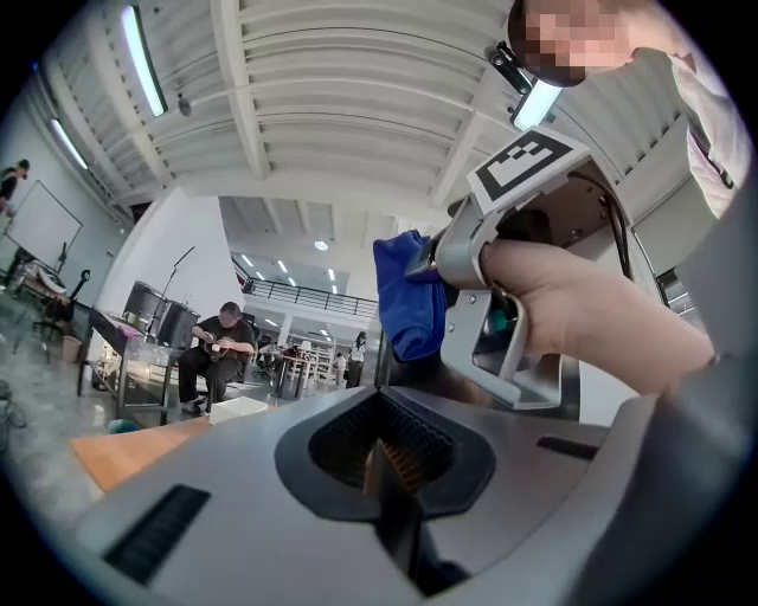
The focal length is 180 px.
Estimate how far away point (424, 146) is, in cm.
128.8
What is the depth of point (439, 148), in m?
1.283
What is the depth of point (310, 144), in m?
1.347
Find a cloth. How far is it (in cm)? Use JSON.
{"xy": [409, 311], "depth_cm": 17.6}
